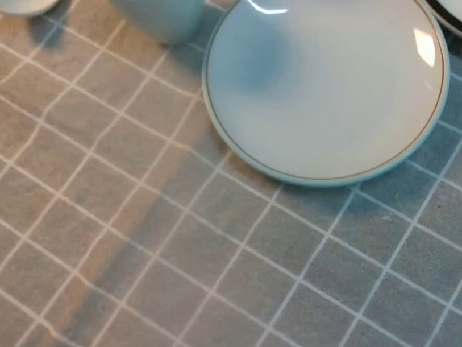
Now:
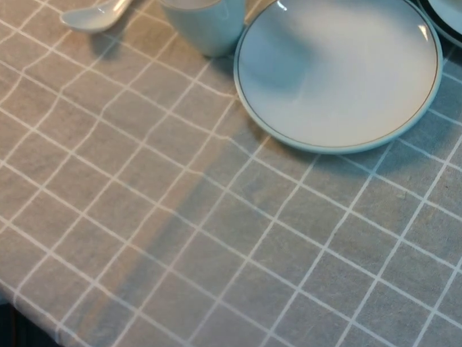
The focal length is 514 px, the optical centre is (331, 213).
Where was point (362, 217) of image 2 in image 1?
[342, 243]
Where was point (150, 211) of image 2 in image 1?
[100, 234]
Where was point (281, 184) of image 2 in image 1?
[250, 203]
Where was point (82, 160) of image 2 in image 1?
[23, 172]
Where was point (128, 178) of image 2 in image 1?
[74, 195]
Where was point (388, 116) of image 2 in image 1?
[374, 122]
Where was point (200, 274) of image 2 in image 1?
[157, 310]
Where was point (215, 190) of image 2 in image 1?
[173, 210]
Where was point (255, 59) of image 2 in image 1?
[219, 50]
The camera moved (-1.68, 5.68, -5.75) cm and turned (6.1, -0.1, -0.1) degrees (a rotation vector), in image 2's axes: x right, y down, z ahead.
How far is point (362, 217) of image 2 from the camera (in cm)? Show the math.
Match in image 1: (342, 243)
Lens distortion: small
Corrected for the turn = (342, 243) rotated by (-6.1, 0.1, 0.1) degrees = (343, 298)
Shift in y = 298 - 217 = 81 px
Pixels from centre = 298 - 213 = 85 px
Depth = (focal length * move down - pixels from centre * move ahead) / shift = (514 * 5.68 - 85 * (-5.75)) / 81 = (2919.52 - (-488.75)) / 81 = 3408.27 / 81 = 42.1 cm
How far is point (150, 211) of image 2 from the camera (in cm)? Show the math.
Match in image 1: (100, 234)
Lens distortion: small
Corrected for the turn = (100, 234) rotated by (-6.1, 0.1, 0.1) degrees = (99, 289)
Shift in y = 289 - 211 = 78 px
Pixels from centre = 289 - 213 = 76 px
Depth = (focal length * move down - pixels from centre * move ahead) / shift = (514 * 5.68 - 76 * (-5.75)) / 78 = (2919.52 - (-437)) / 78 = 3356.52 / 78 = 43.0 cm
